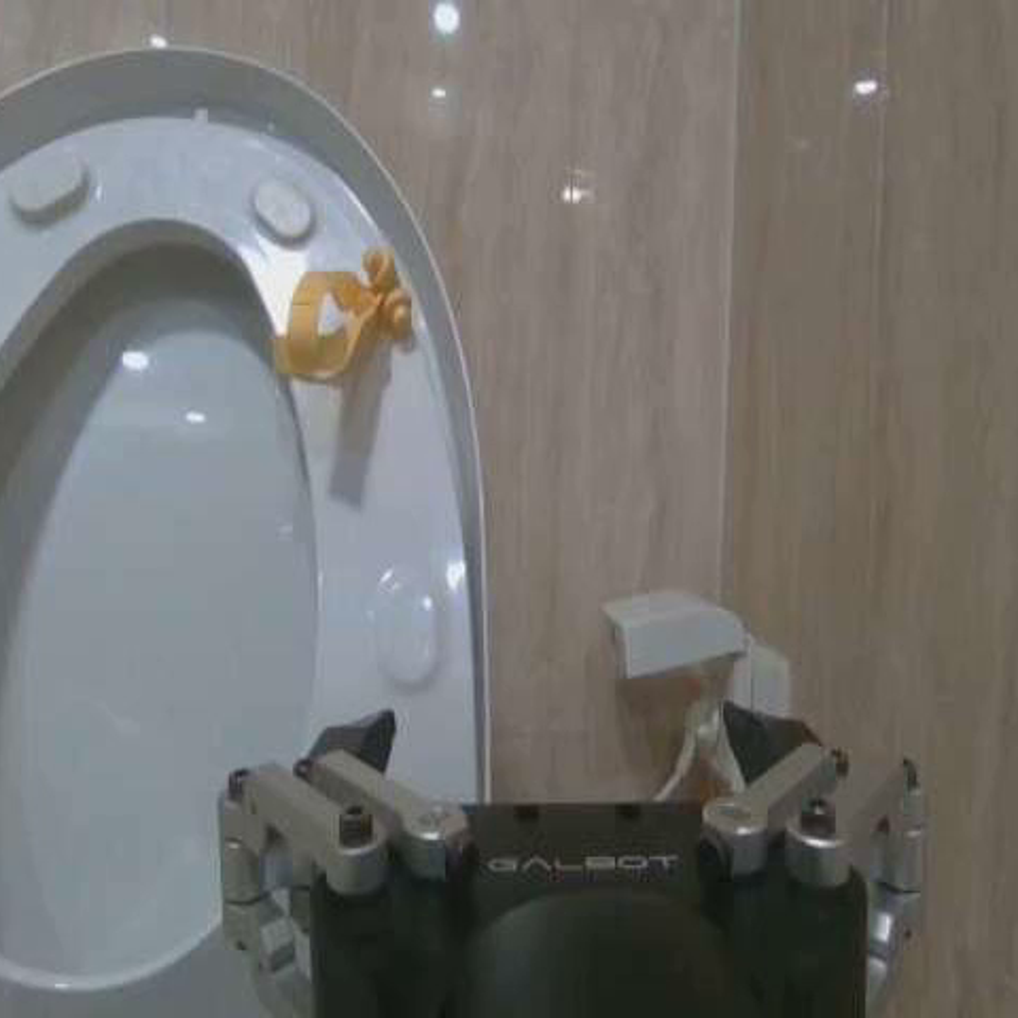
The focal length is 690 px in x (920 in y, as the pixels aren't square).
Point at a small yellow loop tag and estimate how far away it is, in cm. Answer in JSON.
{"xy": [376, 306], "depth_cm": 36.0}
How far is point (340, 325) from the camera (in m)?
0.356
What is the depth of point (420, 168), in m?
0.691
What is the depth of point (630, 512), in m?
0.696
